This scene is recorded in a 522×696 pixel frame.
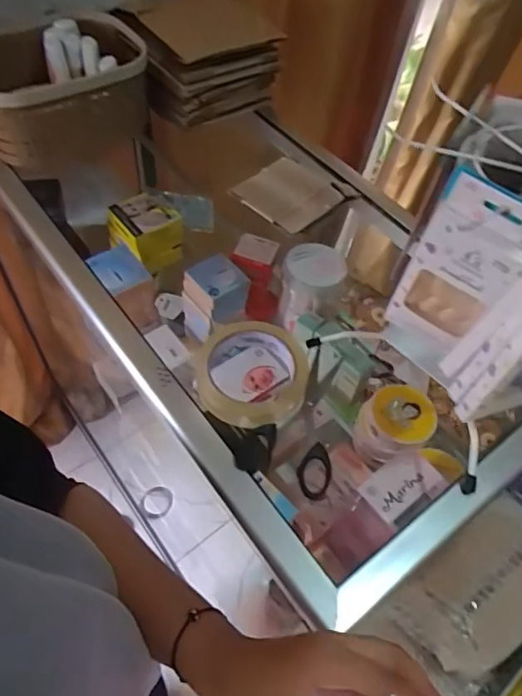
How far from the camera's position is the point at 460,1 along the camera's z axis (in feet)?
3.688

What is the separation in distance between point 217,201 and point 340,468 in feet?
1.923

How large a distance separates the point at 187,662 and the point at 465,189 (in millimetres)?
358

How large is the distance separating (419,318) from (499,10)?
3.595ft

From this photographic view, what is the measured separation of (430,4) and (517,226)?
149.2cm

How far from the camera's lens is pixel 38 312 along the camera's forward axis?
4.047ft

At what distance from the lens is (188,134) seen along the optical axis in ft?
2.913

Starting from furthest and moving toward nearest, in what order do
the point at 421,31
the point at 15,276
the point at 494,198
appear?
the point at 421,31 → the point at 15,276 → the point at 494,198

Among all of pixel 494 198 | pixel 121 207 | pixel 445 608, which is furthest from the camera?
pixel 121 207

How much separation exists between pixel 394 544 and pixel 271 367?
355mm

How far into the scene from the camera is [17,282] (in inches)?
45.63

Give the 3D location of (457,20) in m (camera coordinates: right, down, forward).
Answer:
(0.446, -0.744, 1.180)

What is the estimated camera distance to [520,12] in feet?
3.880

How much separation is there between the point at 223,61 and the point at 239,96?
0.065 m

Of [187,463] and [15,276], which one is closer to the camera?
[15,276]

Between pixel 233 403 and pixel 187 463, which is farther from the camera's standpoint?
pixel 187 463

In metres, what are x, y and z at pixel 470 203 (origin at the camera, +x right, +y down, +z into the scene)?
(0.130, -0.090, 0.323)

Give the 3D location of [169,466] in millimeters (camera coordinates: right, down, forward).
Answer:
(-256, 330, 1452)

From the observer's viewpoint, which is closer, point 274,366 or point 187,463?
point 274,366

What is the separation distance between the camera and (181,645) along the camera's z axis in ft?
1.174

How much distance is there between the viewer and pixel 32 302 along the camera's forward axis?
3.981ft

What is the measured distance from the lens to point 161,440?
4.781 feet

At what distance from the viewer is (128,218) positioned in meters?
0.785
